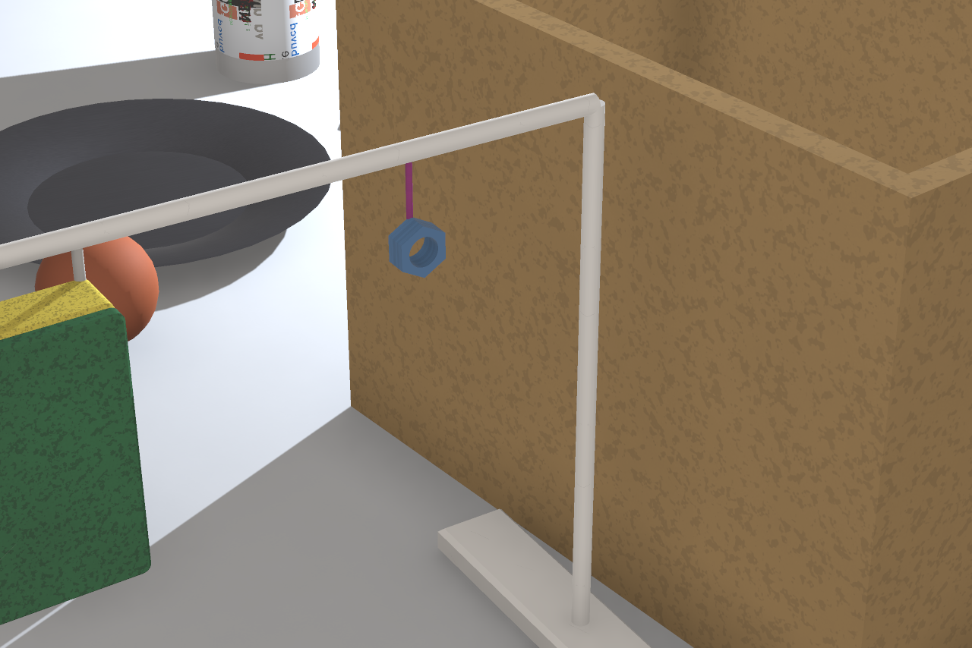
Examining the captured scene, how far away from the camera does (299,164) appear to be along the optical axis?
113.3 cm

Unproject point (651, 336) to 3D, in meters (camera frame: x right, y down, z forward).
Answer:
(0.060, 0.004, 0.756)

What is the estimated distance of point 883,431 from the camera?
0.676m

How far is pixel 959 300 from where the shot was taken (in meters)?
0.673

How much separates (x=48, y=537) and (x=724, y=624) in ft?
0.902

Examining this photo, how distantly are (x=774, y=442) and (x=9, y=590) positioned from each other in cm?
26.3

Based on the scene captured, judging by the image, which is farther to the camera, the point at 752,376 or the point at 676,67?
the point at 676,67

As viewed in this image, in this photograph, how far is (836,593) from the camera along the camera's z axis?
2.363 feet

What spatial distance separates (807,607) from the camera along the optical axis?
0.735m

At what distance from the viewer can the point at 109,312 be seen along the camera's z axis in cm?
59.4

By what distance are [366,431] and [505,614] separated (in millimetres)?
144

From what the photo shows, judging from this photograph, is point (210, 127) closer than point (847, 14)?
No

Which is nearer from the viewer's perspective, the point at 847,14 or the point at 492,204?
the point at 492,204

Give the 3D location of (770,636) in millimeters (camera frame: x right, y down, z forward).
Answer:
(102, 112, 757)

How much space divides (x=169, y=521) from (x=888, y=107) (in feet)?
1.138

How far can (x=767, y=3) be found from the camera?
0.926 m

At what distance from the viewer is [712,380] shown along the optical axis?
73.7cm
